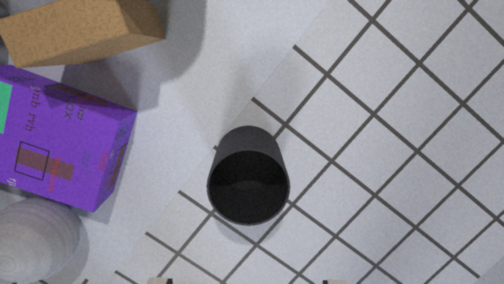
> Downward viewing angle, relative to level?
74°
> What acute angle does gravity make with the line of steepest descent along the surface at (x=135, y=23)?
0°
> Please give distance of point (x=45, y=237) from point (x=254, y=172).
16 cm
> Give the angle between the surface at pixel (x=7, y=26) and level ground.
0°
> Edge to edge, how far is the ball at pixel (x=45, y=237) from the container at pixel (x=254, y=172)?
12 cm
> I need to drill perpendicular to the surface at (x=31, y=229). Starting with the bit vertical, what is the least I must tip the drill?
50°
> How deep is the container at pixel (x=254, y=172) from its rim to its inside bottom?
6 cm
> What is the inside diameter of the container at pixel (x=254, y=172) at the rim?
5 cm
